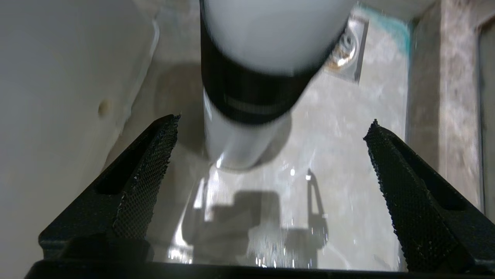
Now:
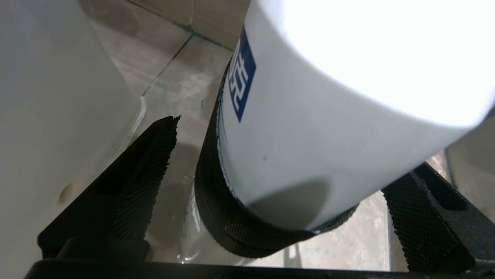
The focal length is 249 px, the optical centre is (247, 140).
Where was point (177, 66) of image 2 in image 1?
out of view
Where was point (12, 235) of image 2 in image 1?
[70, 138]
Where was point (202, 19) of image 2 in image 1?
out of view
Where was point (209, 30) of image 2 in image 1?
out of view
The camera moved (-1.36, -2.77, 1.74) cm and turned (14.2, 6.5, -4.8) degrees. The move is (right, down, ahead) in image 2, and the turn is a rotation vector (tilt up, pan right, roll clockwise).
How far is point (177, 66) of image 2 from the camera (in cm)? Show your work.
Same point in image 1: out of view, so can't triangulate
Depth: about 34.9 cm
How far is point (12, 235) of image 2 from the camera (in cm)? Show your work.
Same point in image 1: (70, 138)
Lens distortion: small
With the camera's turn undone = (70, 138) rotated by (-14.2, -6.5, 4.8) degrees = (17, 186)
Shift in y = 186 - 235 = -49 px
Pixels from centre = 186 - 140 = 46 px
Depth = (focal length * move down - pixels from centre * move ahead) / shift = (249 * (-2.77) - 46 * 1.74) / (-49) = (-689.73 - 80.04) / (-49) = -769.77 / (-49) = 15.7 cm
